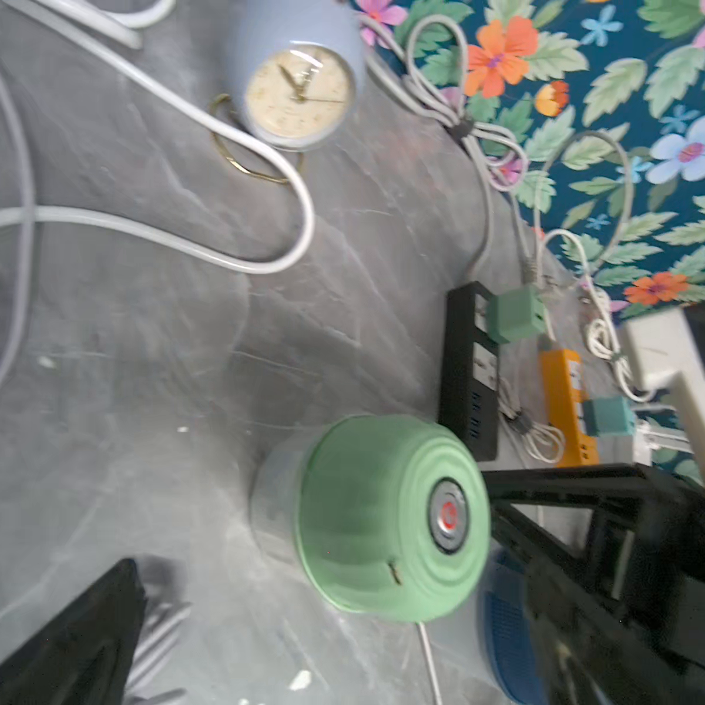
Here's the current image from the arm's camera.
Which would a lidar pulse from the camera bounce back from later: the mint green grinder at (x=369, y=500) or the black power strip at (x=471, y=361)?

the black power strip

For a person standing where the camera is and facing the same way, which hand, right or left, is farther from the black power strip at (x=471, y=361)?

left

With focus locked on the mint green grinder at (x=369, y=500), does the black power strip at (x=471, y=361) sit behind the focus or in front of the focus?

behind the focus

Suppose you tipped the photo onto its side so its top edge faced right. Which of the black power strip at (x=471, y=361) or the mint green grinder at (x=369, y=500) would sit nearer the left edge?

the mint green grinder

